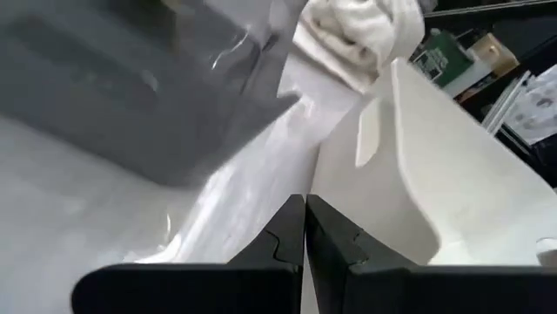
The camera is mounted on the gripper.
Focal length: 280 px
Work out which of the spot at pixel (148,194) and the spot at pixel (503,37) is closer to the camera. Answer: spot at pixel (148,194)
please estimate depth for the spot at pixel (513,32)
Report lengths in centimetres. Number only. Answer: 43.7
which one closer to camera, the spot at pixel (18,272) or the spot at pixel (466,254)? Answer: spot at pixel (18,272)
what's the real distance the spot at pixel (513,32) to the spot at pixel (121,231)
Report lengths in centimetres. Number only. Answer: 58.3
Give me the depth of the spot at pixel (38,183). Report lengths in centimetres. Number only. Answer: 11.6
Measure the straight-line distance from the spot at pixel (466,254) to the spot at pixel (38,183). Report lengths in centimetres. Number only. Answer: 32.1
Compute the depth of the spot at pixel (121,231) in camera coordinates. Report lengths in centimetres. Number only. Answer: 12.3
